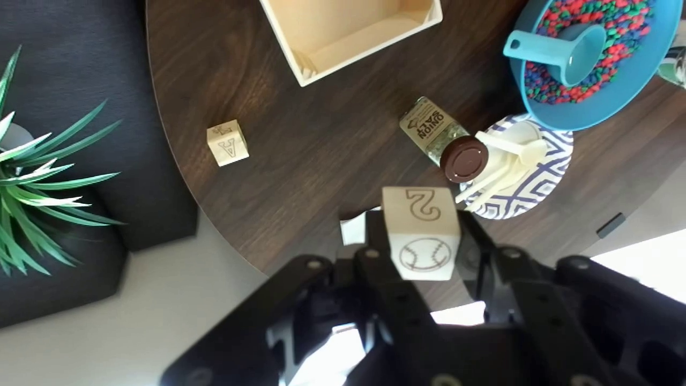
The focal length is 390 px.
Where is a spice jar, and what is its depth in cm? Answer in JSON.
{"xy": [445, 140], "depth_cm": 37.2}
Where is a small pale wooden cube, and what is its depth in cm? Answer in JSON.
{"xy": [423, 233], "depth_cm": 14.9}
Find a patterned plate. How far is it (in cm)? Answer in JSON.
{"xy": [541, 177], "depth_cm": 49.6}
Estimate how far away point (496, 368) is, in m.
0.084
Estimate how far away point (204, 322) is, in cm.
101.6
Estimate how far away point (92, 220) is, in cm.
90.5
